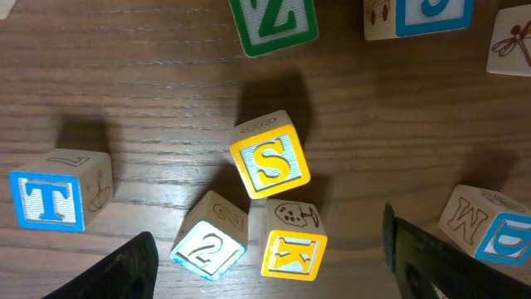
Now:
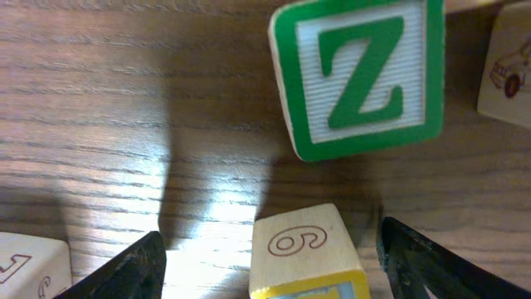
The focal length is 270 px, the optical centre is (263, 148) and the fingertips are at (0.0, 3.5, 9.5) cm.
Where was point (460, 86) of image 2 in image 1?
[353, 24]
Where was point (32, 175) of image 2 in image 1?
[87, 105]
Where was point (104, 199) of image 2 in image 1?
[133, 119]
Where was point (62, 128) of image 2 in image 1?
[106, 70]
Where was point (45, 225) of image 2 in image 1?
[94, 142]
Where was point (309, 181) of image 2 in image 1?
[267, 95]
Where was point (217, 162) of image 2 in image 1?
[207, 86]
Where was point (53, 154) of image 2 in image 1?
[100, 89]
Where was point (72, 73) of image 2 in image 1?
[113, 33]
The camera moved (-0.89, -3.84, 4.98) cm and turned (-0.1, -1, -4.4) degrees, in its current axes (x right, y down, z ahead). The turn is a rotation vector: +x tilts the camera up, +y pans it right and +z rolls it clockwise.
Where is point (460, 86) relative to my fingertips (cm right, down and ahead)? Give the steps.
Match in image 1: (353, 24)
Lens distortion: small
Without the rotation = (353, 24) rotated by (0.1, 1, 4.4) degrees = (368, 30)
Shift in x = 368 - 460 = -92 px
Pixels from centre = 368 - 263 = 105 px
Depth = (focal length * move right - pixels from centre * move ahead) / shift = (270 * (-0.89) - 105 * 4.98) / (-92) = (-240.3 - 522.9) / (-92) = -763.2 / (-92) = 8.3 cm
Right of the camera ≈ 6.2 cm
Down from the camera ≈ -1.9 cm
From the fingertips = (right, down, depth) - fingertips = (6.2, -1.9, 8.3) - (0.0, 3.5, 9.5) = (6.2, -5.4, -1.2) cm
Between the fingers? no
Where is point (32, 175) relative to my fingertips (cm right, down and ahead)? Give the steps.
Match in image 1: (87, 105)
Lens distortion: small
Without the rotation = (87, 105) rotated by (0.1, 1, 4.4) degrees = (97, 92)
Shift in y = 92 - 175 = -83 px
Pixels from centre = 92 - 148 = -56 px
Depth = (focal length * move down - pixels from centre * move ahead) / shift = (270 * (-3.84) - (-56) * 4.98) / (-83) = (-1036.8 - (-278.88)) / (-83) = -757.92 / (-83) = 9.1 cm
Right of the camera = (x - centre x) * depth / focal length = (32 - 263) * 9.1 / 270 = -7.8 cm
Down from the camera = (y - centre y) * depth / focal length = (175 - 148) * 9.1 / 270 = 0.9 cm
From the fingertips = (right, down, depth) - fingertips = (-7.8, 0.9, 9.1) - (0.0, 3.5, 9.5) = (-7.8, -2.6, -0.4) cm
Between the fingers? no
